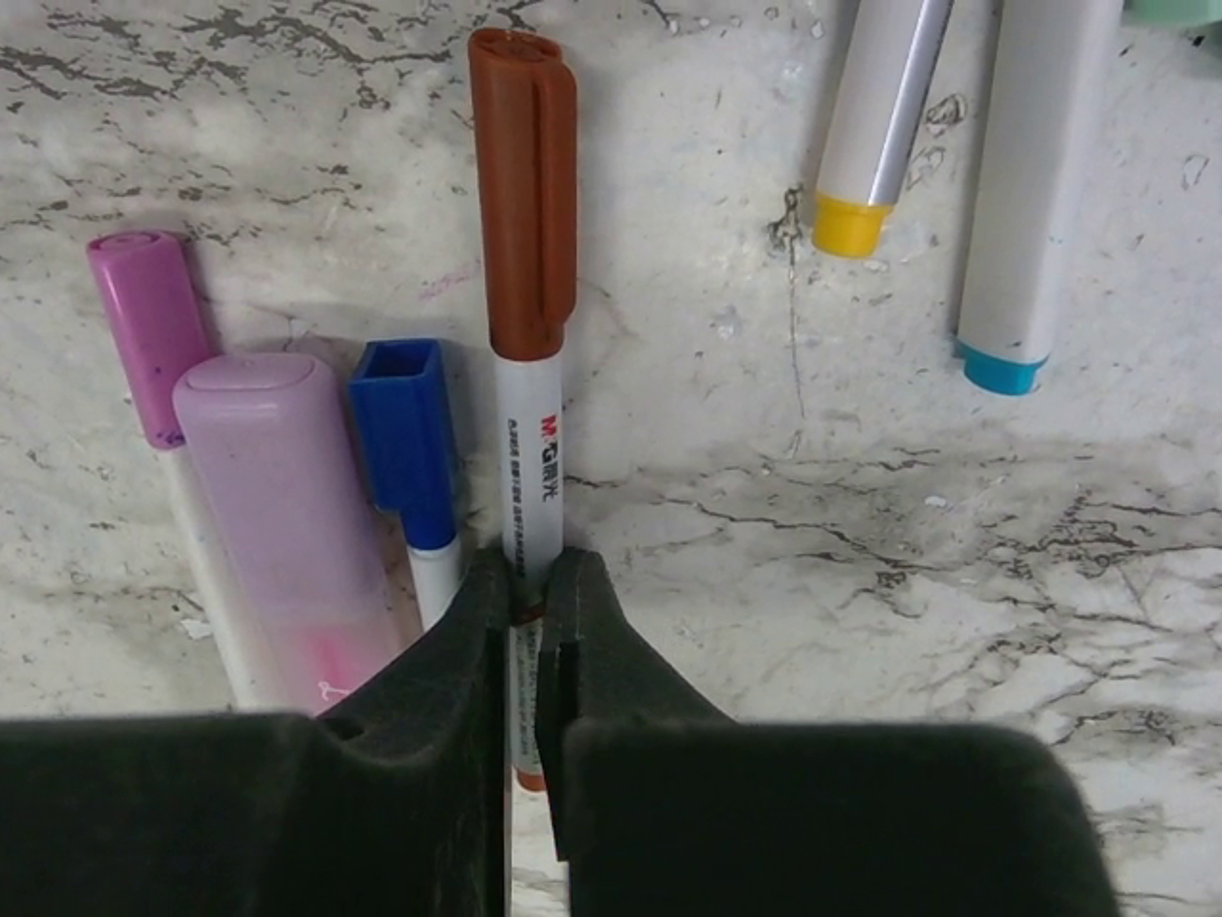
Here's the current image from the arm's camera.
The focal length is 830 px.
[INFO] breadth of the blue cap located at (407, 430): 0.5 in
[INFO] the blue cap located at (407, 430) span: 1.3 in
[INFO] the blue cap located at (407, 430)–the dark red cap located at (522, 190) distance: 1.5 in
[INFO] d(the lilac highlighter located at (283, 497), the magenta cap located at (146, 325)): 1.2 in
